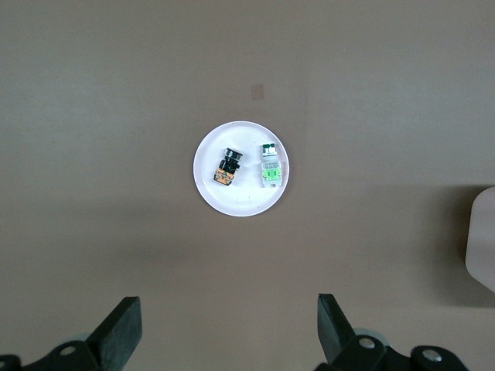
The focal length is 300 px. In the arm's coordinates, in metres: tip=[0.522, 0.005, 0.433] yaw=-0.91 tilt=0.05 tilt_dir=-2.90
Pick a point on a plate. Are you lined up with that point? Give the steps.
Plate: at (241, 199)
Where the gripper would land: (249, 190)
Offset right in the image ≈ -0.016 m
Offset up in the image ≈ -0.016 m
Image right, in the arm's axes = (cos(yaw), sin(yaw)) = (cos(-0.91), sin(-0.91)) = (0.614, -0.790)
Image up, in the arm's axes = (-sin(yaw), cos(yaw)) = (0.790, 0.614)
Move = offset right * image right + offset up * image up = -0.016 * (0.614, -0.790) + (-0.016) * (0.790, 0.614) = (-0.022, 0.003) m
Target = tip + move = (0.522, 0.005) + (-0.022, 0.003) = (0.500, 0.008) m
Length of the move = sqrt((-0.022)^2 + 0.003^2) = 0.022 m
Lined up (within 0.02 m)? 0.022 >= 0.02, so no
